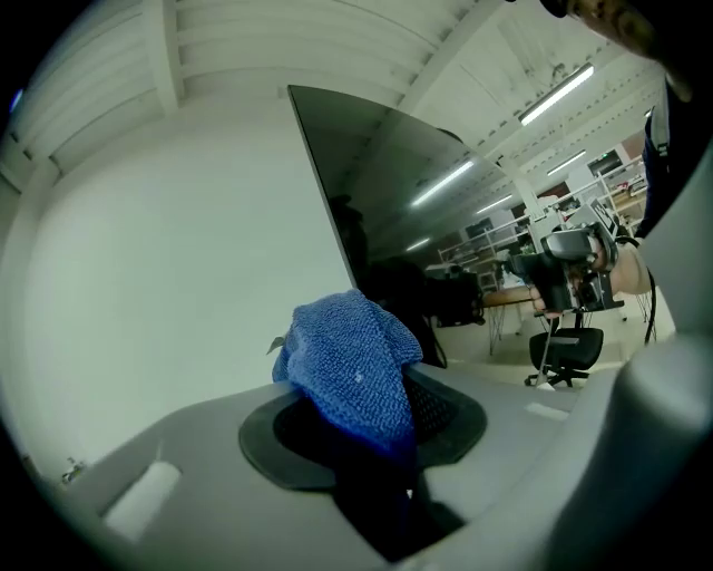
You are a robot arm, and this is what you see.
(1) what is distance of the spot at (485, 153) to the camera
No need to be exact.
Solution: 1.8 m
